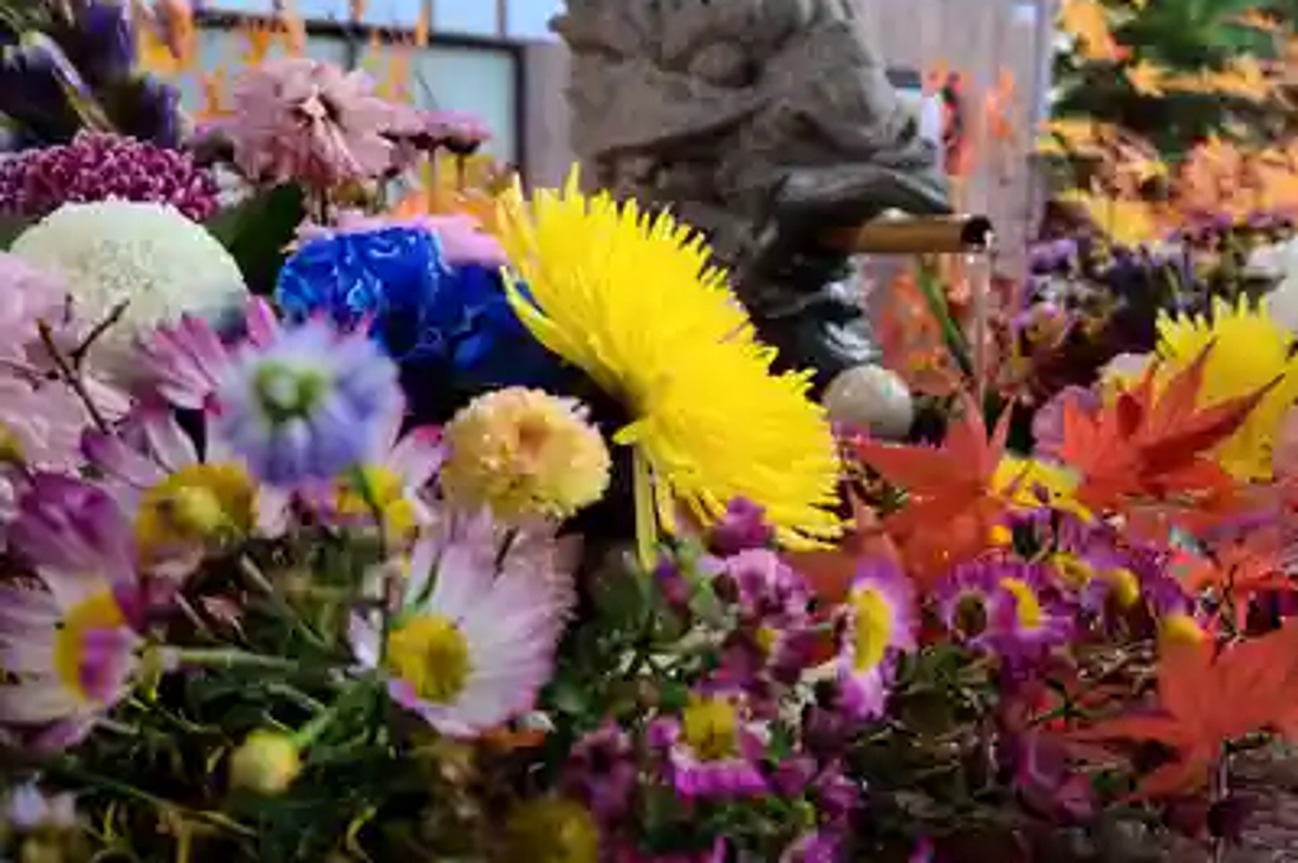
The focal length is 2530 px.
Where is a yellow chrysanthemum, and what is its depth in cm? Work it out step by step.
Pixel: (673, 361)
Edge pixels: (514, 186), (829, 540)
Apparent span = √((829 − 514)² + (540 − 186)²) = 474 px
True span ≈ 14.7 cm
Distance from the camera = focal length × true span / apparent span = 2530 × 14.7 / 474 = 78.5 cm
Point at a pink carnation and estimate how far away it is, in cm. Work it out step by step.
Pixel: (309, 124)
Edge pixels: (235, 111), (394, 144)
Apparent span = √((394 − 235)² + (144 − 111)²) = 162 px
True span ≈ 6.7 cm
Distance from the camera = focal length × true span / apparent span = 2530 × 6.7 / 162 = 104.6 cm
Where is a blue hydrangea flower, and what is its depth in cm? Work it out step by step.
Pixel: (420, 316)
Edge pixels: (296, 251), (572, 390)
Apparent span = √((572 − 296)² + (390 − 251)²) = 309 px
True span ≈ 10.1 cm
Distance from the camera = focal length × true span / apparent span = 2530 × 10.1 / 309 = 82.7 cm
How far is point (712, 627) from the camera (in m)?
0.714
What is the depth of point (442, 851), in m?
0.700
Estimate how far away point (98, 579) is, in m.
0.684
